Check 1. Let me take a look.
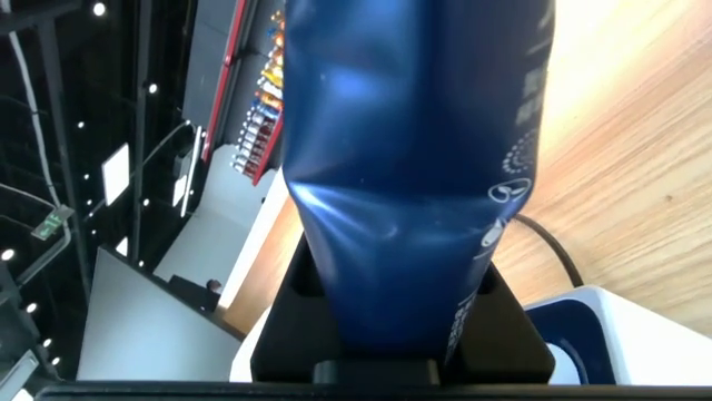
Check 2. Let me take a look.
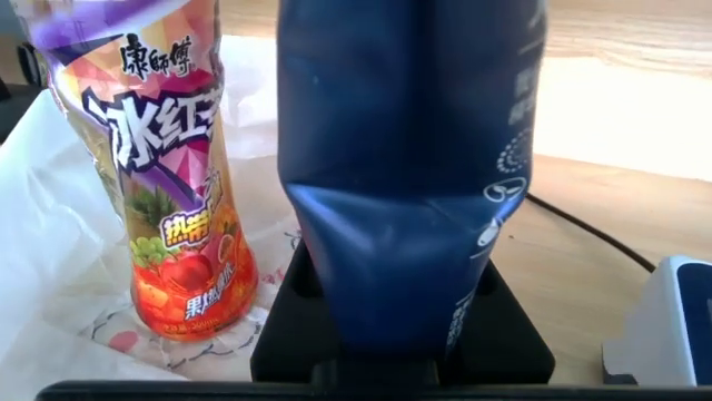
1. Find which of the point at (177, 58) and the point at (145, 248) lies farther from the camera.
point at (145, 248)
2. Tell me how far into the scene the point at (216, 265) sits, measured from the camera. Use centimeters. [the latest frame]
19.4
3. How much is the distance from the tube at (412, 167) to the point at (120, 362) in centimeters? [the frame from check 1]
84.1
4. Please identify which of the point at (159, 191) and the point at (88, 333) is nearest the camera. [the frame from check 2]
point at (159, 191)
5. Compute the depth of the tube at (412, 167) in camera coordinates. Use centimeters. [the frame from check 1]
5.3
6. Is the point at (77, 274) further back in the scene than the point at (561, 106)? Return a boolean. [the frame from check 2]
false
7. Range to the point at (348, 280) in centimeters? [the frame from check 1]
6.1
